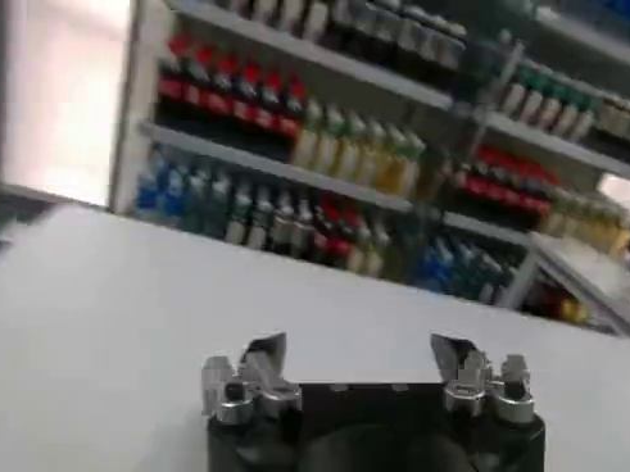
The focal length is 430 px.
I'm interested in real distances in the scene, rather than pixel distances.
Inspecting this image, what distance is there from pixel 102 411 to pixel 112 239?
0.271 m

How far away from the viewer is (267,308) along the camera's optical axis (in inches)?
20.67

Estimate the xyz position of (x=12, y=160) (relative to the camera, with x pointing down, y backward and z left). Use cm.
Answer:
(-32.0, -186.9, 129.3)

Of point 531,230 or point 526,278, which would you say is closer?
point 526,278

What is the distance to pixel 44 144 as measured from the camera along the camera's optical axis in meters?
1.851

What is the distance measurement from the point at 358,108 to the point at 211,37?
1.879 feet

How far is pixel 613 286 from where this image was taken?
112.4 centimetres

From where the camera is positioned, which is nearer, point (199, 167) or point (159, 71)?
point (159, 71)

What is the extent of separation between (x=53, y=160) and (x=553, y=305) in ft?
7.283

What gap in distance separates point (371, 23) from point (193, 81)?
0.548 metres

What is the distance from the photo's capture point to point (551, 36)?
1.381m

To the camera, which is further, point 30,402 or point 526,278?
point 526,278

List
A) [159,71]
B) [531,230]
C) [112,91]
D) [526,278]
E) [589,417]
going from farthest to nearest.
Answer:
[112,91]
[531,230]
[526,278]
[159,71]
[589,417]

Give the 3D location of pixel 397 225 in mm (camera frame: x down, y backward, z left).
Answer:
(-39, -1532, -300)

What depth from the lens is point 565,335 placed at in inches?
28.52

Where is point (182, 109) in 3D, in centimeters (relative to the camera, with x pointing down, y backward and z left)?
(-37.3, -127.6, 39.0)

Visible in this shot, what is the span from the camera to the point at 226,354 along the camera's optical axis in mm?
434

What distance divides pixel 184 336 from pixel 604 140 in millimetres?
1666

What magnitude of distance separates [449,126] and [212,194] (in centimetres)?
78.1

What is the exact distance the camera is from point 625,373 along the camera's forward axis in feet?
2.192

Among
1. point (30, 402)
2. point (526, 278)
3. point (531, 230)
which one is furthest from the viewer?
point (531, 230)

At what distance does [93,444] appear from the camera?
0.312m

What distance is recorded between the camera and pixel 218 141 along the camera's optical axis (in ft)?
4.228
